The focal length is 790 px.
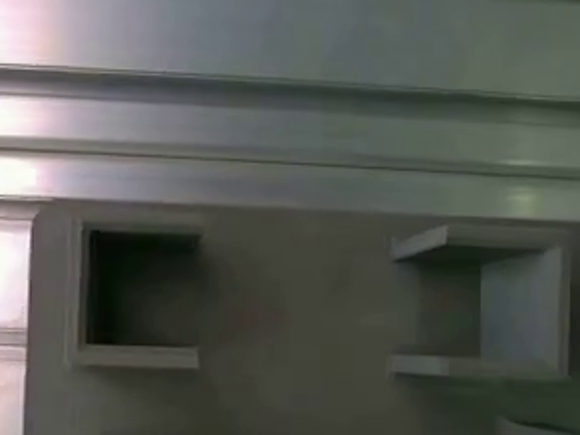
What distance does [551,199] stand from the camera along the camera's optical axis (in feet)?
0.869

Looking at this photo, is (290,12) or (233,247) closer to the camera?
(233,247)

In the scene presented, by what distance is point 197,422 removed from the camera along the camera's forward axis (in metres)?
0.225

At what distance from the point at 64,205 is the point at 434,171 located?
115 millimetres

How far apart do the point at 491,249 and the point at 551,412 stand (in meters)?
0.064

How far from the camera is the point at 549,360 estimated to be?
21.0cm

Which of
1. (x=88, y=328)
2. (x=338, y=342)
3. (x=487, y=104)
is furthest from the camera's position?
(x=487, y=104)

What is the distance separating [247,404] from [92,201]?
2.98 inches

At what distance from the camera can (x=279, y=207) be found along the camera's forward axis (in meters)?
0.247

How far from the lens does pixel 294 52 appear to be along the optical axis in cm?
25.5

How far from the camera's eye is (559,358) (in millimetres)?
207

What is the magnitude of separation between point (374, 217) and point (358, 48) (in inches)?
2.12

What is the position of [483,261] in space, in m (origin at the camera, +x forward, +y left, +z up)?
(0.239, -0.055, -0.013)

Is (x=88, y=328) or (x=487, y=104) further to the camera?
(x=487, y=104)

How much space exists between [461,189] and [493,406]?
6.7cm

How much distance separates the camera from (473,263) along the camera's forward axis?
242 mm

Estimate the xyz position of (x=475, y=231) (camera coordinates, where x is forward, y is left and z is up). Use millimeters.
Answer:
(211, -46, -4)

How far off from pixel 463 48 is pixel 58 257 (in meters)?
0.142

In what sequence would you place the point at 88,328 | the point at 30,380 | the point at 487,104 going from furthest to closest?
1. the point at 487,104
2. the point at 30,380
3. the point at 88,328

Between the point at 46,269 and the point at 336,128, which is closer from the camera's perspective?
the point at 46,269

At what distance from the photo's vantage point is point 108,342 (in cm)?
22.4

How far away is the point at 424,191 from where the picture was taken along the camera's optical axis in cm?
25.7

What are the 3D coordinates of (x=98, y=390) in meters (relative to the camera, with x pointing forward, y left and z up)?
(0.221, 0.055, -0.050)
